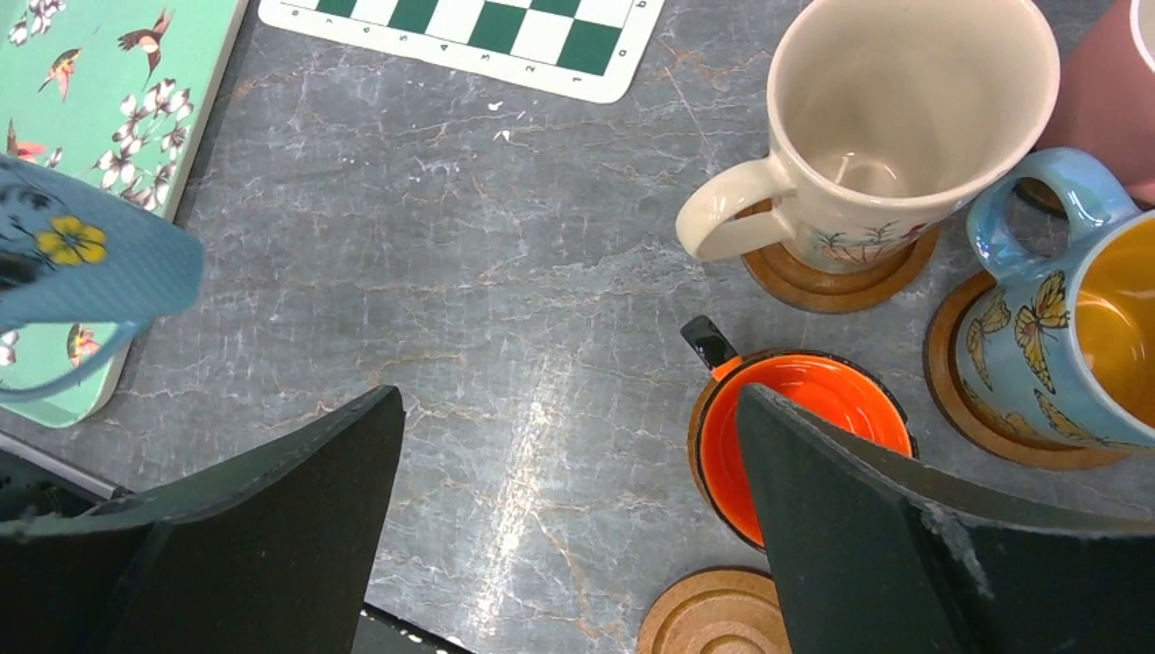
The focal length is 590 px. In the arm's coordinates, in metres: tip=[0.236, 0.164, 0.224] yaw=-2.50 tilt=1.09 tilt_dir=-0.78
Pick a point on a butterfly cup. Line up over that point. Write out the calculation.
Butterfly cup: at (1052, 346)
Where the gripper would land: (669, 421)
Error right in the picture ~ 0.150 m
Error up in the picture ~ 0.022 m
Picture right, in the arm's axes = (cos(yaw), sin(yaw)) = (cos(-2.50), sin(-2.50)) = (-0.801, -0.598)
Picture up, in the arm's axes = (-sin(yaw), cos(yaw)) = (0.598, -0.801)
Move = error right * picture right + error up * picture up = 0.150 * (-0.801, -0.598) + 0.022 * (0.598, -0.801) = (-0.107, -0.107) m
New position = tip + move = (0.236, 0.164) + (-0.107, -0.107) = (0.129, 0.057) m
Distance to move = sqrt((-0.107)**2 + (-0.107)**2) = 0.151 m
Already lined up (within 0.02 m)? 0.151 >= 0.02, so no
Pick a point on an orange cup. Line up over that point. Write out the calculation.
Orange cup: at (816, 378)
Where the gripper would land: (669, 421)
Error right in the picture ~ 0.073 m
Error up in the picture ~ 0.016 m
Picture right, in the arm's axes = (cos(yaw), sin(yaw)) = (cos(-2.50), sin(-2.50)) = (-0.801, -0.598)
Picture up, in the arm's axes = (-sin(yaw), cos(yaw)) = (0.598, -0.801)
Move = error right * picture right + error up * picture up = 0.073 * (-0.801, -0.598) + 0.016 * (0.598, -0.801) = (-0.049, -0.056) m
New position = tip + move = (0.236, 0.164) + (-0.049, -0.056) = (0.187, 0.108) m
Distance to move = sqrt((-0.049)**2 + (-0.056)**2) = 0.074 m
Already lined up (within 0.02 m)? 0.074 >= 0.02, so no
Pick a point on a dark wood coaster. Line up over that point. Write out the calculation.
Dark wood coaster: at (1033, 453)
Where the gripper would land: (669, 421)
Error right in the picture ~ 0.182 m
Error up in the picture ~ -0.017 m
Picture right, in the arm's axes = (cos(yaw), sin(yaw)) = (cos(-2.50), sin(-2.50)) = (-0.801, -0.598)
Picture up, in the arm's axes = (-sin(yaw), cos(yaw)) = (0.598, -0.801)
Move = error right * picture right + error up * picture up = 0.182 * (-0.801, -0.598) + (-0.017) * (0.598, -0.801) = (-0.156, -0.095) m
New position = tip + move = (0.236, 0.164) + (-0.156, -0.095) = (0.080, 0.069) m
Distance to move = sqrt((-0.156)**2 + (-0.095)**2) = 0.183 m
Already lined up (within 0.02 m)? 0.183 >= 0.02, so no
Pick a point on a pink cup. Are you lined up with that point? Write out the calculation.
Pink cup: at (1101, 123)
Where the gripper would land: (669, 421)
Error right in the picture ~ 0.198 m
Error up in the picture ~ 0.124 m
Picture right, in the arm's axes = (cos(yaw), sin(yaw)) = (cos(-2.50), sin(-2.50)) = (-0.801, -0.598)
Picture up, in the arm's axes = (-sin(yaw), cos(yaw)) = (0.598, -0.801)
Move = error right * picture right + error up * picture up = 0.198 * (-0.801, -0.598) + 0.124 * (0.598, -0.801) = (-0.084, -0.218) m
New position = tip + move = (0.236, 0.164) + (-0.084, -0.218) = (0.152, -0.054) m
Distance to move = sqrt((-0.084)**2 + (-0.218)**2) = 0.234 m
Lined up (within 0.02 m)? 0.234 >= 0.02, so no
